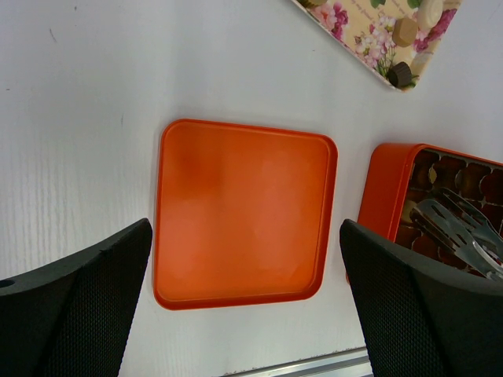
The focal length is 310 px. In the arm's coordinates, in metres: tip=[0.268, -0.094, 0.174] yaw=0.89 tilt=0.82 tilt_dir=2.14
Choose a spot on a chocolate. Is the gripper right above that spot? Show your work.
Chocolate: at (398, 74)
Where the gripper would land: (194, 192)
Gap right in the image ≈ 0.223 m
Gap up in the image ≈ 0.127 m
Image right, in the arm's axes = (cos(yaw), sin(yaw)) = (cos(0.89), sin(0.89)) = (0.629, 0.777)
Image up, in the arm's axes = (-sin(yaw), cos(yaw)) = (-0.777, 0.629)
Move = gap right × image right + gap up × image up = 0.223 × (0.629, 0.777) + 0.127 × (-0.777, 0.629) = (0.042, 0.253) m
Target = tip + move = (0.268, -0.094) + (0.042, 0.253) = (0.310, 0.159) m
Distance to move = √(0.042² + 0.253²) = 0.256 m
Lined up (within 0.02 m)? 0.256 ≥ 0.02, so no
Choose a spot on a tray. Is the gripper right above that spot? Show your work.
Tray: at (245, 192)
Where the gripper would land: (194, 192)
Gap right in the image ≈ 0.052 m
Gap up in the image ≈ -0.002 m
Image right, in the arm's axes = (cos(yaw), sin(yaw)) = (cos(0.89), sin(0.89)) = (0.629, 0.777)
Image up, in the arm's axes = (-sin(yaw), cos(yaw)) = (-0.777, 0.629)
Move = gap right × image right + gap up × image up = 0.052 × (0.629, 0.777) + (-0.002) × (-0.777, 0.629) = (0.034, 0.039) m
Target = tip + move = (0.268, -0.094) + (0.034, 0.039) = (0.302, -0.055) m
Distance to move = √(0.034² + 0.039²) = 0.052 m
Lined up (within 0.02 m)? 0.052 ≥ 0.02, so no
